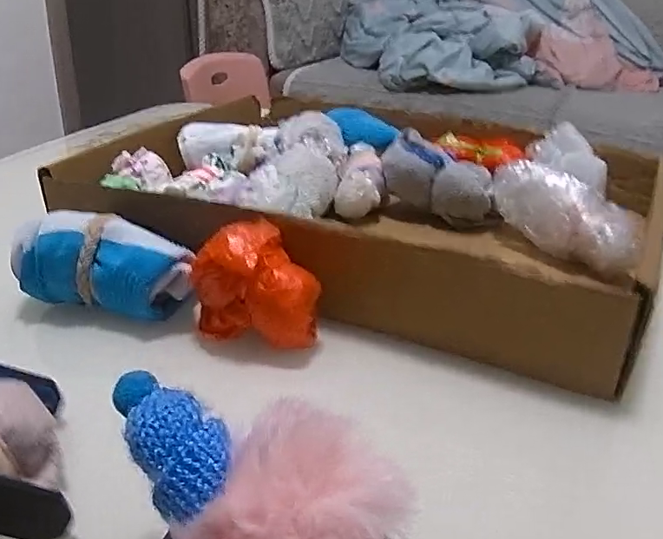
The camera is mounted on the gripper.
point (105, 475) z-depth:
19 cm
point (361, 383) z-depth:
24 cm
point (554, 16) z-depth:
142 cm
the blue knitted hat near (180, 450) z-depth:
12 cm
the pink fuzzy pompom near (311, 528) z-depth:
11 cm
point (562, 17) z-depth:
142 cm
